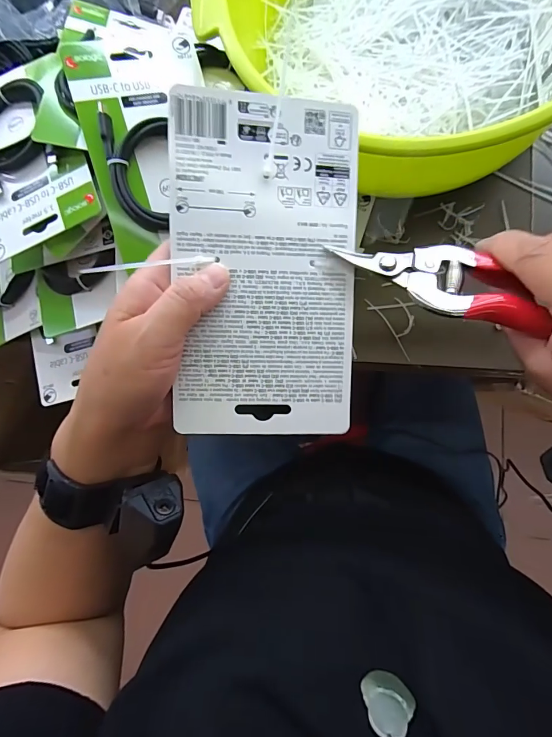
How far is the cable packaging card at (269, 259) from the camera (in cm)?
20.6
